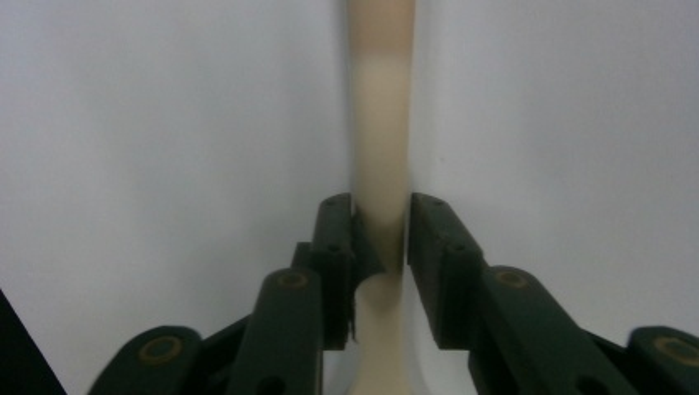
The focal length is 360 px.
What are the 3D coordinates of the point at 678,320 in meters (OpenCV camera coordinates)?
(0.111, 0.042, 0.121)

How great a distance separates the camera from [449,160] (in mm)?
109

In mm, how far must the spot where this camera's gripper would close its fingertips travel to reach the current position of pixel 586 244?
68

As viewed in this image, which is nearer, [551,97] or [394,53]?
[394,53]

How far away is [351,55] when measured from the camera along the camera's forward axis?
8.5 cm

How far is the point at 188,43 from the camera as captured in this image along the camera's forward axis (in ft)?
0.333

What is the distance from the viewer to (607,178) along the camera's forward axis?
110 millimetres

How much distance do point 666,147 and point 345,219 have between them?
10.2 centimetres

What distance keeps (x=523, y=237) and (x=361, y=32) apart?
0.081m

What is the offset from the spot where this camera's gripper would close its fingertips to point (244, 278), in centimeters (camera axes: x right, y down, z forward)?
(-4.3, 2.0, 0.5)

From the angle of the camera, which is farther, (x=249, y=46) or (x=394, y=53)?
(x=249, y=46)

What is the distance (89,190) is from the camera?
0.112 meters

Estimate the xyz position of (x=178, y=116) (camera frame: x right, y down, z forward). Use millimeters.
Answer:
(-51, -24, 106)

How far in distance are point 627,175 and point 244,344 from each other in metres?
0.120

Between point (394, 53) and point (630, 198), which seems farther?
point (630, 198)

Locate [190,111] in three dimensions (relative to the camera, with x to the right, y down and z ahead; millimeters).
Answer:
(-47, -26, 106)

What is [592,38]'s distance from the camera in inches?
3.97

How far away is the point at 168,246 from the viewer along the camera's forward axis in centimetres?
11.6

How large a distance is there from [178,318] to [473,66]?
12.4 cm

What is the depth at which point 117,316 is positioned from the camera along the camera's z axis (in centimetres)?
12.2

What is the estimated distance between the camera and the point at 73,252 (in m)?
0.116

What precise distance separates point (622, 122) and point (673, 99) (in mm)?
15

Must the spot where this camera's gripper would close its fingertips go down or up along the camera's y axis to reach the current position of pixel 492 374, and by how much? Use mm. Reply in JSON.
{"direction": "down", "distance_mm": 26}

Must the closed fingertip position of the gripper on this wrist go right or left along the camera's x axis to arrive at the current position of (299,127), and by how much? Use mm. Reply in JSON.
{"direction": "left", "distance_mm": 24}

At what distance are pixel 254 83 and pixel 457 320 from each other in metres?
0.083
